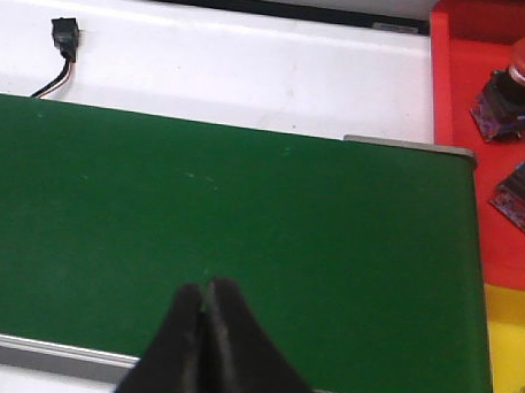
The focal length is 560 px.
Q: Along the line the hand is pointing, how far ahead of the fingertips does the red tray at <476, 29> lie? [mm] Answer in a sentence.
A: The gripper's remaining advance to be level with the red tray at <476, 29> is 378 millimetres.
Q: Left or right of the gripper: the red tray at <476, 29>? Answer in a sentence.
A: To line up with the red tray at <476, 29>, the gripper must shift right.
